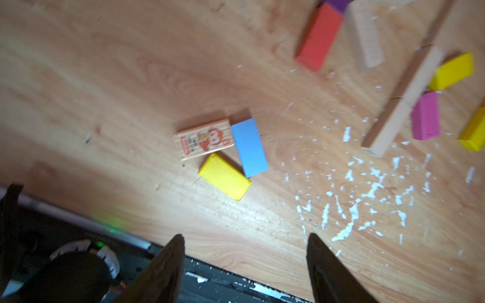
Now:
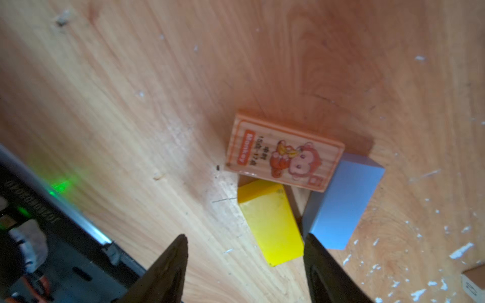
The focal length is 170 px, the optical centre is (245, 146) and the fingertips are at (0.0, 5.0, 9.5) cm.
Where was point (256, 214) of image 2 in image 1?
[210, 175]
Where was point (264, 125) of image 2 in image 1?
[187, 131]
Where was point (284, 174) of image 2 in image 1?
[209, 147]
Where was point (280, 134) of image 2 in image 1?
[196, 131]
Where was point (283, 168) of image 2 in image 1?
[207, 144]
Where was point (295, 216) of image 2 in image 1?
[236, 167]
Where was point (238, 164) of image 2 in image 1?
[186, 154]
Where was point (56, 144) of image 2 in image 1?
[101, 197]
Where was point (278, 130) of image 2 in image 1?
[194, 130]
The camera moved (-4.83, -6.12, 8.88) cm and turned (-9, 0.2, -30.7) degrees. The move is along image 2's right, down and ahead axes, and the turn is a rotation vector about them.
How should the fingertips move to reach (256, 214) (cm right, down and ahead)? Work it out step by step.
Same point in image 1: (210, 175)
Lens distortion: small
Without the rotation = (210, 175) rotated by (9, -0.2, 30.7) degrees = (207, 127)
Parallax in y = 127 - 214 = -87 px
Pixels from centre = 127 - 146 = -19 px
Depth = (focal length · move down - pixels from centre · move ahead) / parallax = (170 · (-6.12) - (-19) · 8.88) / (-87) = (-1040.4 - (-168.72)) / (-87) = -871.68 / (-87) = 10.0 cm
Right of the camera ≈ 0.6 cm
Down from the camera ≈ 3.7 cm
From the fingertips = (right, down, depth) - fingertips = (0.6, 3.7, 10.0) - (0.0, 5.0, 9.5) = (0.6, -1.3, 0.5) cm
Between the fingers? maybe
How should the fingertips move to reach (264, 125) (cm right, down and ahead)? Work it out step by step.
Same point in image 1: (187, 131)
Lens distortion: small
Without the rotation = (187, 131) rotated by (9, -0.2, 30.7) degrees = (208, 75)
Parallax in x = 208 - 264 = -56 px
Pixels from centre = 208 - 245 = -37 px
Depth = (focal length · move right - pixels from centre · move ahead) / parallax = (170 · (-4.83) - (-37) · 8.88) / (-56) = (-821.1 - (-328.56)) / (-56) = -492.54 / (-56) = 8.8 cm
Right of the camera = (x - centre x) · depth / focal length = (264 - 245) · 8.8 / 170 = 1.0 cm
Down from the camera = (y - centre y) · depth / focal length = (125 - 146) · 8.8 / 170 = -1.1 cm
From the fingertips = (right, down, depth) - fingertips = (1.0, -1.1, 8.8) - (0.0, 5.0, 9.5) = (1.0, -6.1, -0.7) cm
Between the fingers? no
